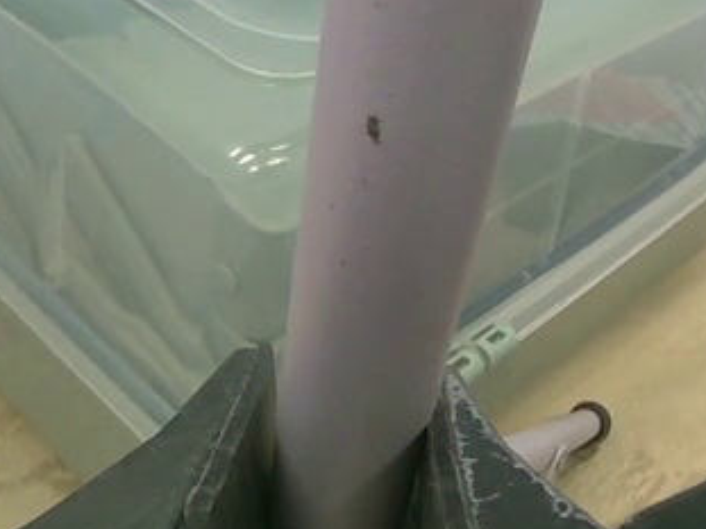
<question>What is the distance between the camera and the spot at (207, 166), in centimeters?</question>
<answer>24.6</answer>
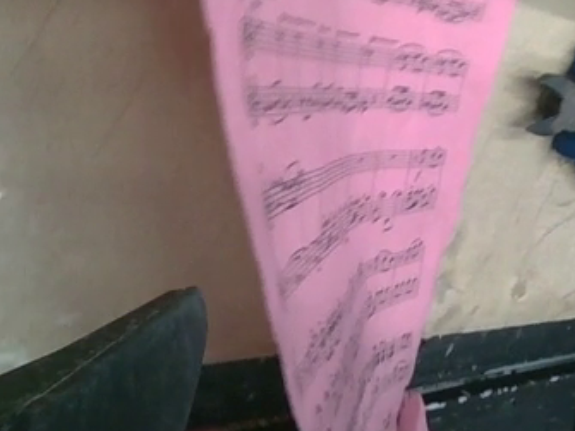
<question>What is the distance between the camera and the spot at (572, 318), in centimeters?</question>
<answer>44.4</answer>
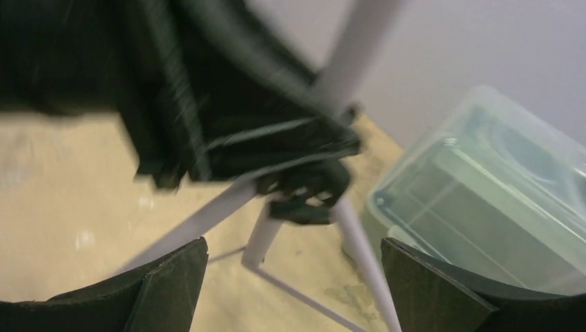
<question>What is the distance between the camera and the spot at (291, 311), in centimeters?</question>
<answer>32.7</answer>
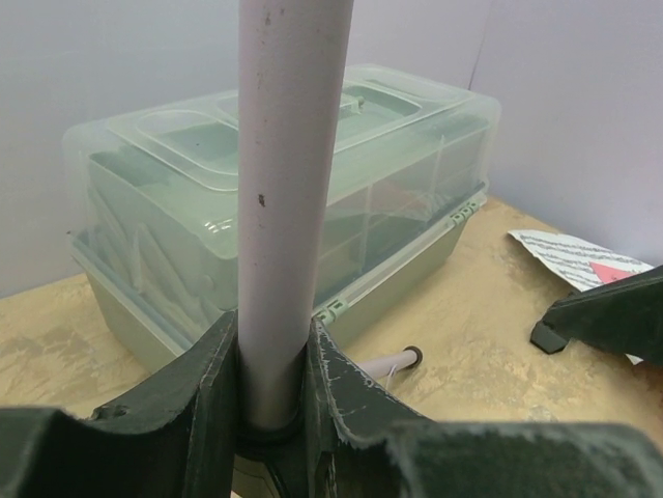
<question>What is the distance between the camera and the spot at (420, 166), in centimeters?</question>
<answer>39.8</answer>
